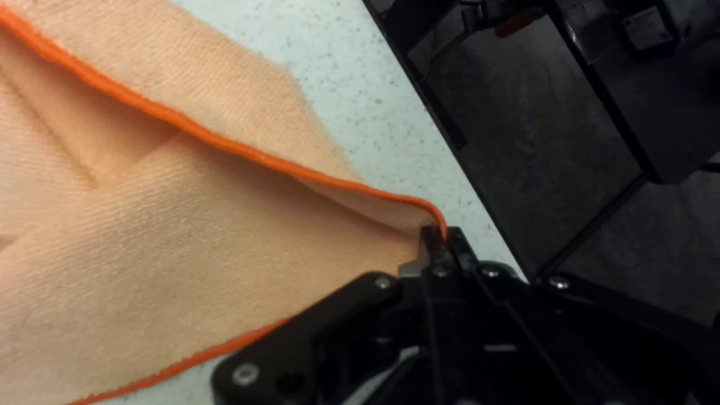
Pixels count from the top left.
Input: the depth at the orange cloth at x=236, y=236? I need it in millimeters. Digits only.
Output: 171
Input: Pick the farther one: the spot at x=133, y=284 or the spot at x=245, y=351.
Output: spot at x=133, y=284
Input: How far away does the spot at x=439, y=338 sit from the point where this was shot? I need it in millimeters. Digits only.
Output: 90
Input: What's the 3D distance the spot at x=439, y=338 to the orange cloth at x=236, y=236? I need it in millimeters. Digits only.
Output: 107
